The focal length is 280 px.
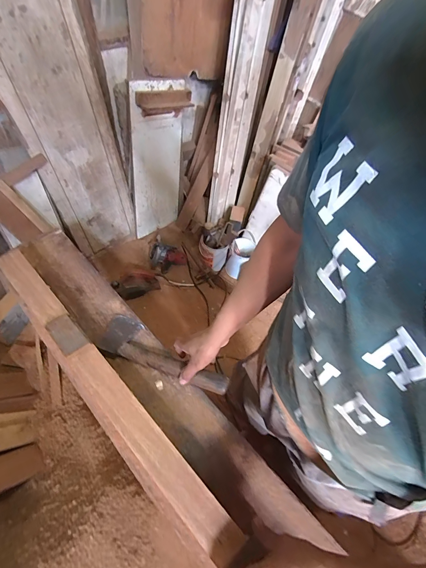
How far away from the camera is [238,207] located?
1.773 m

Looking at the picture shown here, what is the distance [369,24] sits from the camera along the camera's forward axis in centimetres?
20.9

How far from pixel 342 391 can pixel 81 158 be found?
149.4 centimetres

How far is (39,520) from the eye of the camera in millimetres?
718

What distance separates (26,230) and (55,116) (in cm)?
51.9

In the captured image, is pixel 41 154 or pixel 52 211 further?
pixel 52 211

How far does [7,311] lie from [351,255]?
1.417 meters

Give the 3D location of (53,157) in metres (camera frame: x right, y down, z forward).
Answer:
(-0.727, -0.574, 1.277)

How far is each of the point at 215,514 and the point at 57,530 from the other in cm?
52.9

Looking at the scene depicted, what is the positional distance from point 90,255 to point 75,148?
62.6cm

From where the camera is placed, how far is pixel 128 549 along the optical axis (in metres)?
0.655

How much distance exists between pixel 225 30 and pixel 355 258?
1.863 meters

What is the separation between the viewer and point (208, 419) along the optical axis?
0.602 meters

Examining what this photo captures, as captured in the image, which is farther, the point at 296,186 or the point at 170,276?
the point at 170,276

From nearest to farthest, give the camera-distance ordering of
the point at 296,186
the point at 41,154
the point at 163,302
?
the point at 296,186, the point at 41,154, the point at 163,302

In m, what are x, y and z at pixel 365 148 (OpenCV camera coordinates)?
(0.111, -0.099, 0.204)

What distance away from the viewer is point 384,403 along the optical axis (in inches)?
9.93

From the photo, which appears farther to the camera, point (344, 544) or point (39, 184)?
point (39, 184)

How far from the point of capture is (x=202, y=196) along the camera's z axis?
1.937m

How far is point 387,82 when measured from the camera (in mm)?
190

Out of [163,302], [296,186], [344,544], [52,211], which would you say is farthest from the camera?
[163,302]

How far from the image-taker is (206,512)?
0.435m

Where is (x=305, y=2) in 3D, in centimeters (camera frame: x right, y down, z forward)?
(38.7, -117.8, 117.4)
